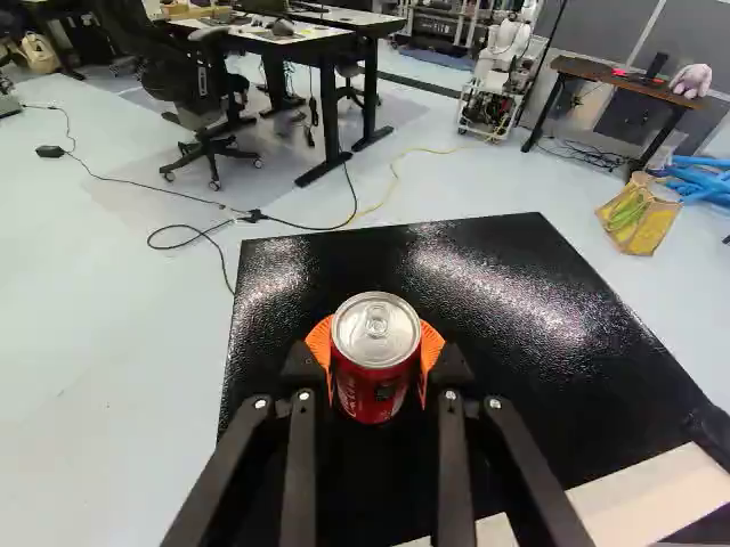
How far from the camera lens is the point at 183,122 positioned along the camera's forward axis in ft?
5.70

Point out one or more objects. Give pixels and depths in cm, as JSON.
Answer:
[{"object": "red can", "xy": [375, 357], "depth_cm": 16.0}]

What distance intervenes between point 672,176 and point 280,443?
11.398 feet

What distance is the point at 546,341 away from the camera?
0.993 ft

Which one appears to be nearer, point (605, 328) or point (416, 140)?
point (605, 328)

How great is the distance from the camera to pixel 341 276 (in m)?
0.35

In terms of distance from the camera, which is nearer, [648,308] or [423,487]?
[423,487]

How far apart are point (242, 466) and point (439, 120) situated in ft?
10.95

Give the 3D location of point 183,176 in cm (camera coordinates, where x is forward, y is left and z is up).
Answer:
(187.1, 132.7, 75.0)

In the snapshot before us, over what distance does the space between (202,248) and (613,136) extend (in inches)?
137.97

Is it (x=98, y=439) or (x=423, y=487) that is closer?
(x=423, y=487)

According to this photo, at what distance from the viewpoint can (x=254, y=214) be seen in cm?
164.6

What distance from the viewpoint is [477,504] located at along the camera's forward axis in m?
0.21

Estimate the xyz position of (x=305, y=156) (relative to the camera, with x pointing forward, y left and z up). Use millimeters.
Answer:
(2163, 556, 1015)

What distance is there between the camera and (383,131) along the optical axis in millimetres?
2438

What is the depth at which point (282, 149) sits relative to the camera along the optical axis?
2.21 metres

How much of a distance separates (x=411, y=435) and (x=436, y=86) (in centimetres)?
404.7

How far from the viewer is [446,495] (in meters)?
0.09
